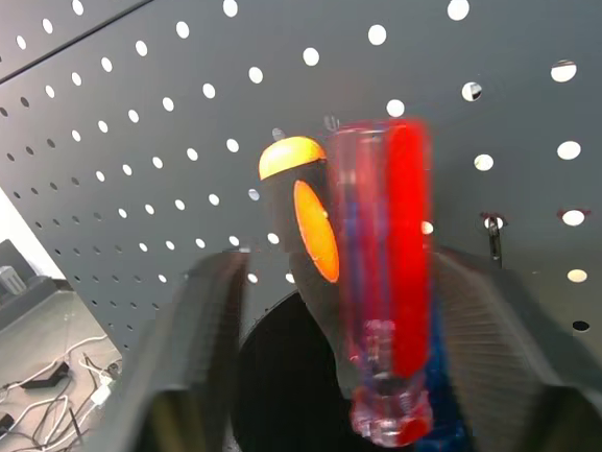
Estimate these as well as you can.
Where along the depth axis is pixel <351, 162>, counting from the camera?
9.8cm.
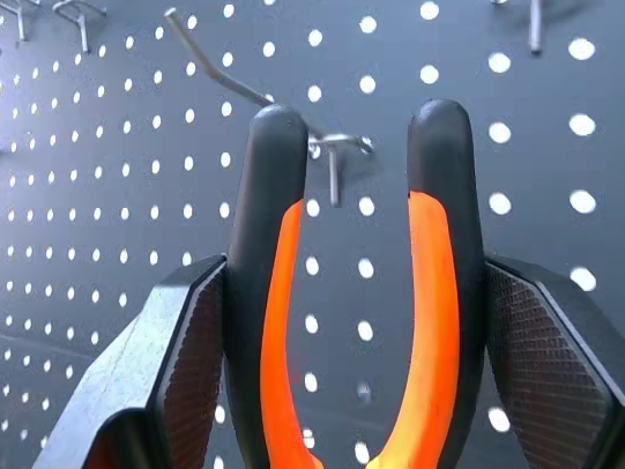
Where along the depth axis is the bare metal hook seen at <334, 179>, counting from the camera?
17.2cm.
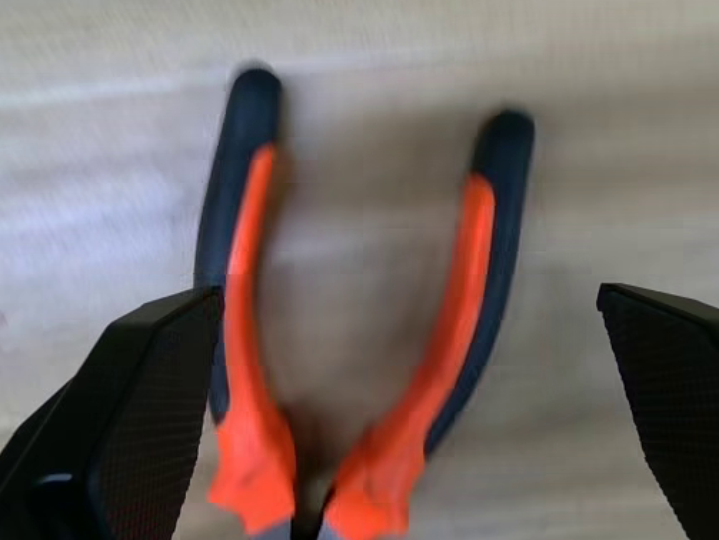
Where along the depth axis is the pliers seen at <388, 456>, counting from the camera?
12.6cm.
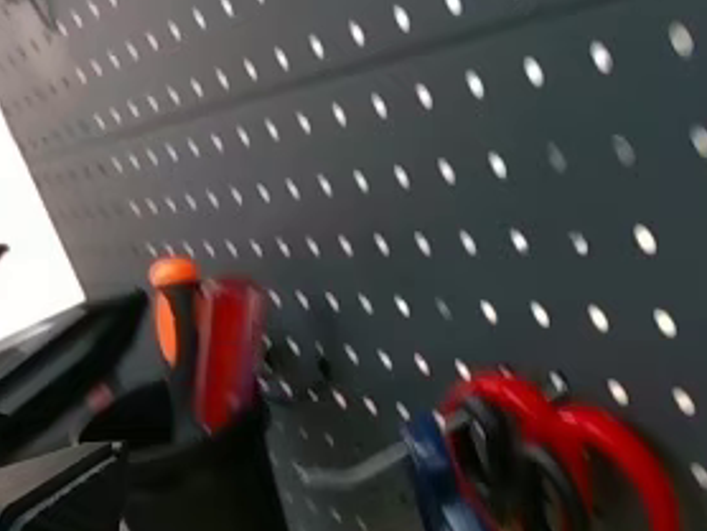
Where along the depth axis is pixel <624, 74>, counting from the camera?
23.9cm.
